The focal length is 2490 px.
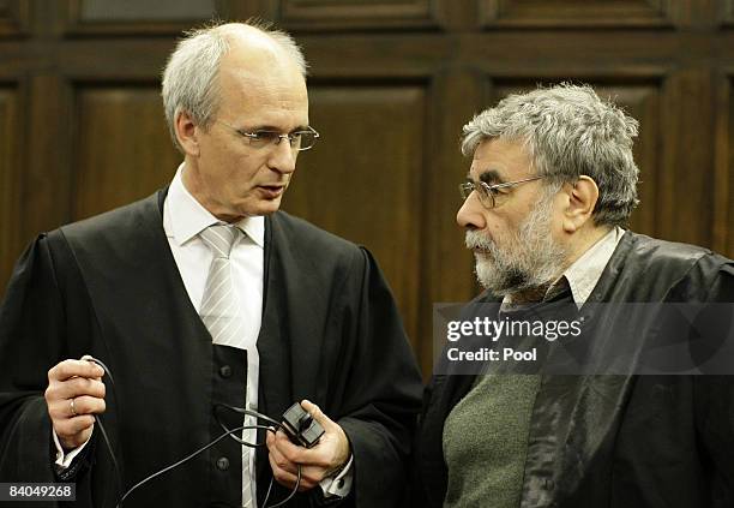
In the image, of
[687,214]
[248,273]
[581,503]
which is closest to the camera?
[581,503]

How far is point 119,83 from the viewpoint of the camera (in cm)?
820

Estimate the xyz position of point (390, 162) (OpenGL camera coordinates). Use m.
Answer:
(0.07, 0.29, -7.84)

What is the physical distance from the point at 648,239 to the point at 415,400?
85 cm

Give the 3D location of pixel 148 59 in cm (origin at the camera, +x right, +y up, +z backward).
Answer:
(-71, 63, -810)

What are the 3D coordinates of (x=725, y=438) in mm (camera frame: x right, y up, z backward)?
(658, -339, -4578)

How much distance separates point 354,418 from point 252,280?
0.39m

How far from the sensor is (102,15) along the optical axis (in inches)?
321

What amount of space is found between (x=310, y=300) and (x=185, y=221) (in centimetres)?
34

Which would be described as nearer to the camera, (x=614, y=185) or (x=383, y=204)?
(x=614, y=185)

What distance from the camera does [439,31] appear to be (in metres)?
7.77

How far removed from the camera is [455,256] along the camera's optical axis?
303 inches

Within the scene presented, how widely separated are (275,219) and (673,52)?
1.95 metres

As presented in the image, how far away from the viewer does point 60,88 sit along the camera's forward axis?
27.0ft

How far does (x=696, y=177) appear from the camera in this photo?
7.37 m

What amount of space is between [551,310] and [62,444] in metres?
1.04

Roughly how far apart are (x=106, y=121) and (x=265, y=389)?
9.72ft

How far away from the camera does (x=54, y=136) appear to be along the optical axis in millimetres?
8219

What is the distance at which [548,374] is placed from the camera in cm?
500

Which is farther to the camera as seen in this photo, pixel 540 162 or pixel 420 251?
pixel 420 251

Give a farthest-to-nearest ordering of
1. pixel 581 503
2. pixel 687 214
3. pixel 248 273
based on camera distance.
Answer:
pixel 687 214 > pixel 248 273 > pixel 581 503

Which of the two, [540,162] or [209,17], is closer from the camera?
[540,162]

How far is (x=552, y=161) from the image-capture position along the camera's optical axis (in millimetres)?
5113
